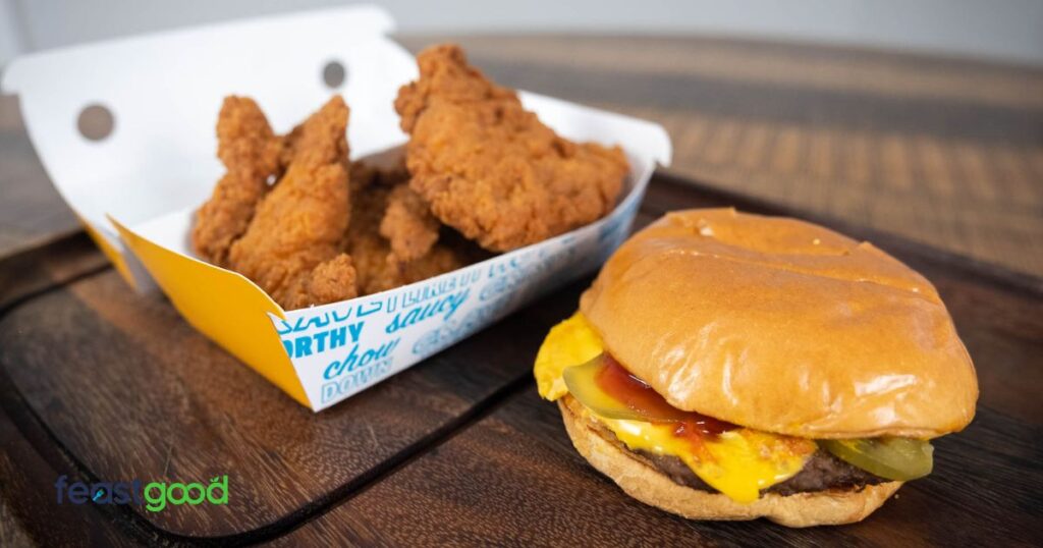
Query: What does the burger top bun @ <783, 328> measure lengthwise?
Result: 4.2in
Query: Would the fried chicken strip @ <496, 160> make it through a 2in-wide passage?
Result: no
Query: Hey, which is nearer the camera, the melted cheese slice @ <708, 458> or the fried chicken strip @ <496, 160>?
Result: the melted cheese slice
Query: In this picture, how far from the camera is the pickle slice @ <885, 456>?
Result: 9.7in
